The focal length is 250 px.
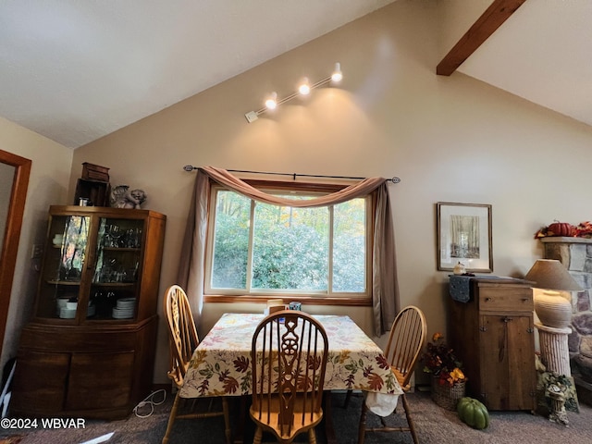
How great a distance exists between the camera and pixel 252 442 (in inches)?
68.1

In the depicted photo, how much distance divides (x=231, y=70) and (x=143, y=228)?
178cm

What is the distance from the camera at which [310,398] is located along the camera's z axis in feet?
4.95

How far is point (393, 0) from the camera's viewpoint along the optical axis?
276 cm

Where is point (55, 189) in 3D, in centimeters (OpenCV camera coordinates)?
(-219, -30, 228)

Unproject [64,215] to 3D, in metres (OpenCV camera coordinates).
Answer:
(-1.88, -0.06, 2.03)

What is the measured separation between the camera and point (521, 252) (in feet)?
8.67

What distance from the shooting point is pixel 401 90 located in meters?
2.76

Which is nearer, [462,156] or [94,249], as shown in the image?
[94,249]

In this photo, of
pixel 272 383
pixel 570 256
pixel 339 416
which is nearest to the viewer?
pixel 272 383

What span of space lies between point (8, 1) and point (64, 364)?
2354mm

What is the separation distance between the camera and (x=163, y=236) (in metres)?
2.39

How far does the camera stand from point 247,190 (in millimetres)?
2379

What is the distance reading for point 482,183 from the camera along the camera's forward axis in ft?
8.88

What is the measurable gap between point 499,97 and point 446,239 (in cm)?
175

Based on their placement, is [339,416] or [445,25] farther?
[445,25]

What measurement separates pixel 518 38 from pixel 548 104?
0.97m

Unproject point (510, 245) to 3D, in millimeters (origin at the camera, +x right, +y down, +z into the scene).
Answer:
(2260, 249, 2643)

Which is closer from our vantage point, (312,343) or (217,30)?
(312,343)

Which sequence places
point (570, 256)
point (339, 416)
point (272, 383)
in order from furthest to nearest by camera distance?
point (570, 256) → point (339, 416) → point (272, 383)

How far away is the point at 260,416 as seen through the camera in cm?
131

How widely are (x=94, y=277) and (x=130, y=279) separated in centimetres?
25

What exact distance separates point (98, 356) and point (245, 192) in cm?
171
